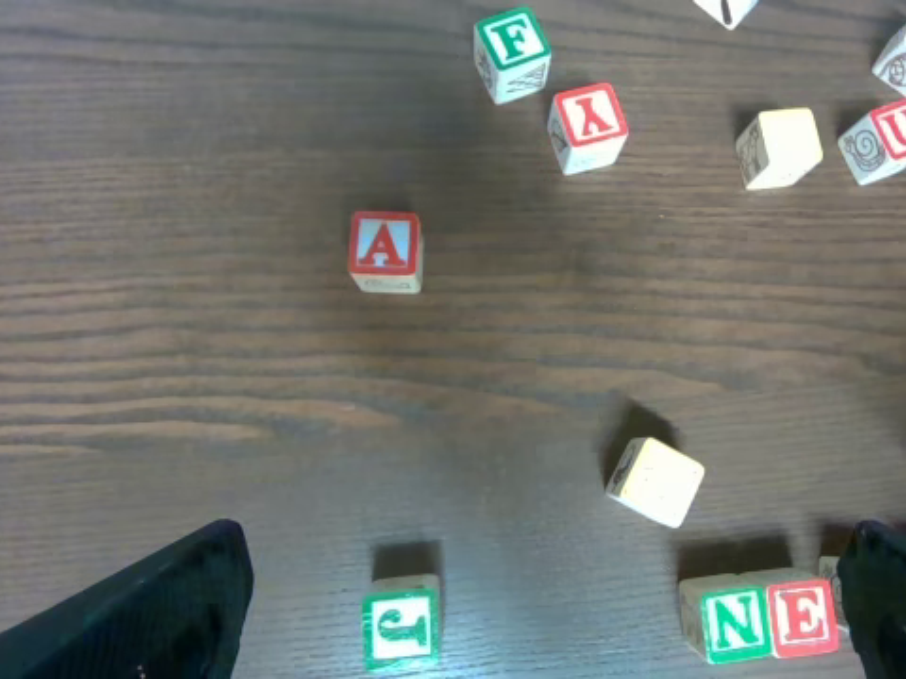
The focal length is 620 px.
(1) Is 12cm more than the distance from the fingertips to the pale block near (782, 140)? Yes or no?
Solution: No.
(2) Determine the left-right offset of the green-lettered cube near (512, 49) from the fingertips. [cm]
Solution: Left 1.4cm.
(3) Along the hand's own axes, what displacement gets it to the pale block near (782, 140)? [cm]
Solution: Right 12.2cm, up 2.7cm, forward 25.1cm.
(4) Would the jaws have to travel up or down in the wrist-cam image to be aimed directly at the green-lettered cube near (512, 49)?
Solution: Up.
